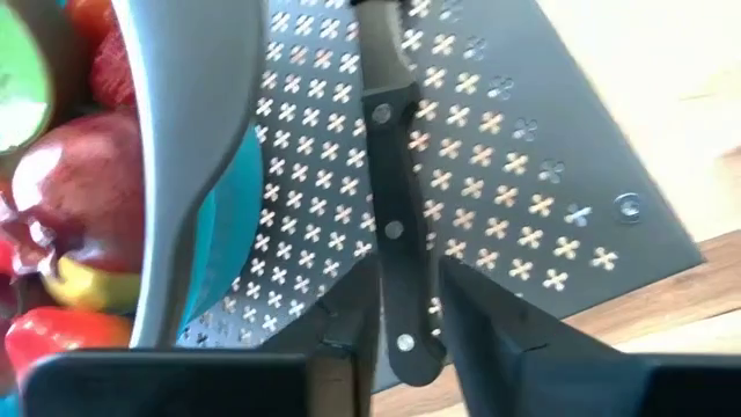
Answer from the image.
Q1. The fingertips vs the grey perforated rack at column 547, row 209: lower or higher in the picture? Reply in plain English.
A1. In the picture, the fingertips appear lower than the grey perforated rack at column 547, row 209.

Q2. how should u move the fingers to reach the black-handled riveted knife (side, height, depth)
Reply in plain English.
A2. 4 millimetres left, 50 millimetres up and 38 millimetres forward, relative to the hand.

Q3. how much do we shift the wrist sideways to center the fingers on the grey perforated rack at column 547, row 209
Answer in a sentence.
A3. It comes to 46 millimetres right.

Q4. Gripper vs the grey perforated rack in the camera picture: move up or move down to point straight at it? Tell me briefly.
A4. Looks like up.

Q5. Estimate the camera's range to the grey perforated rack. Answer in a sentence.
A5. The depth is 120 millimetres.

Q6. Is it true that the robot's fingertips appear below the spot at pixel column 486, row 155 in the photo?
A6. Yes.

